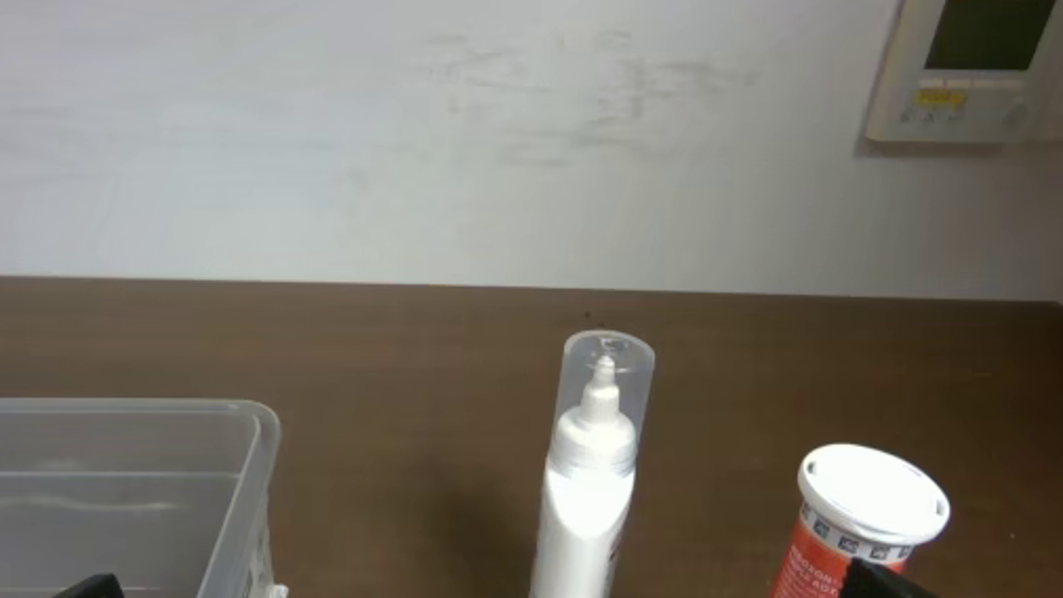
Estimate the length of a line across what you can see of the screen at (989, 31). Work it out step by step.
True size: about 7.8 cm
Opposite edges: (935, 31), (1043, 31)
Size in the image = 1043 - 935 = 108 px
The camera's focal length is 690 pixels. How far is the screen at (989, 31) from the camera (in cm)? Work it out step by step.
Depth = focal length * true size / size in the image = 690 * 7.8 / 108 = 49.8 cm
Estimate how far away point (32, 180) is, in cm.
58.4
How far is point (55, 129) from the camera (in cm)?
56.4
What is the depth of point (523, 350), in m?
0.521
